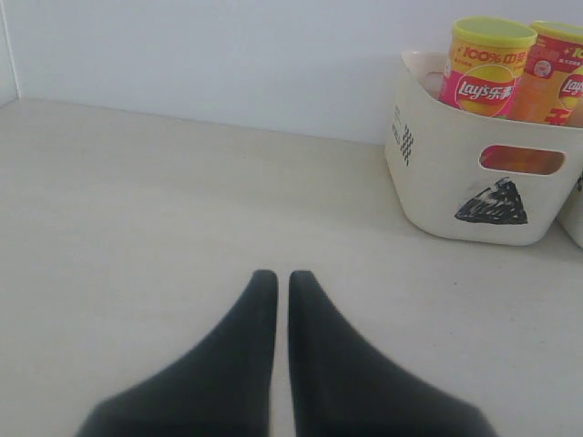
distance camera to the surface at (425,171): 46.3cm
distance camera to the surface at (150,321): 35.7cm
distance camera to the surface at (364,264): 44.0cm
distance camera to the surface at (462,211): 46.2cm
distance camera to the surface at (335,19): 58.6cm
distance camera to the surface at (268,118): 66.9cm
